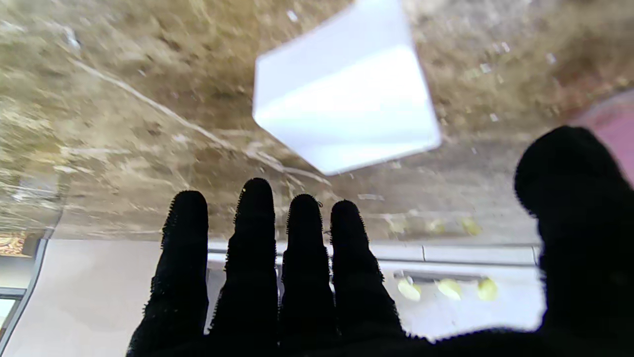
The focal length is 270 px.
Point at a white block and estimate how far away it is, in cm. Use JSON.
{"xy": [341, 107], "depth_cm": 9.4}
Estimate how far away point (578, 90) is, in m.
0.13
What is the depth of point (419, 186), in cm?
23.6
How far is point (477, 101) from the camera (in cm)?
13.5
